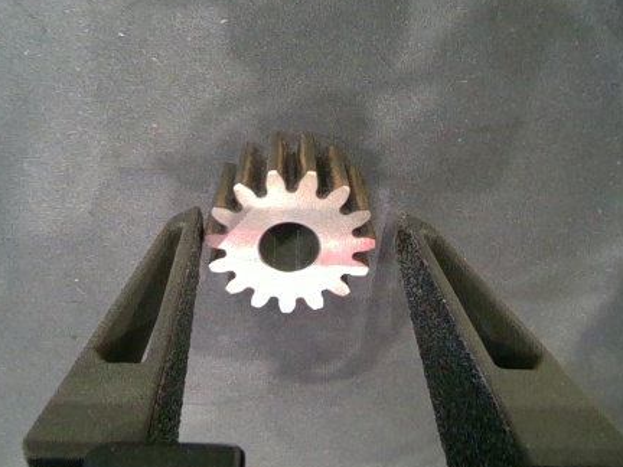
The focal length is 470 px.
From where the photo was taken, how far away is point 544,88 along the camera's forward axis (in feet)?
0.407

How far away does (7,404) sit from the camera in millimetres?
178

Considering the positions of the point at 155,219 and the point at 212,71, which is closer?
the point at 212,71

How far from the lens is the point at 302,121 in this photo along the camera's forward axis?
12.3 cm

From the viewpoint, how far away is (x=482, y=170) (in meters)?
0.135

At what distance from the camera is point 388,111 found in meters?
0.124

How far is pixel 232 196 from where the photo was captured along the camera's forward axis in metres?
0.114

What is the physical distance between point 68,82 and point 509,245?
134 mm

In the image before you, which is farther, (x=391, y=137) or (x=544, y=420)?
(x=391, y=137)

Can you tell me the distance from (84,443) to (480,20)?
0.387ft

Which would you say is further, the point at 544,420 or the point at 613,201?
the point at 613,201

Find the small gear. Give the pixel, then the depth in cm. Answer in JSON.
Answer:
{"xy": [290, 247], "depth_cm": 12.2}

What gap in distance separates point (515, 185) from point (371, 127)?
4.6 cm

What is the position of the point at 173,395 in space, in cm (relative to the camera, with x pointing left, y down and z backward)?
(2.5, 2.9, -8.2)

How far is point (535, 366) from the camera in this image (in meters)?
0.084

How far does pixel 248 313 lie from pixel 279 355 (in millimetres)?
23

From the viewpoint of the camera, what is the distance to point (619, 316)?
0.169 metres

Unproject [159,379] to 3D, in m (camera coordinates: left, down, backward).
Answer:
(0.024, 0.023, -0.071)
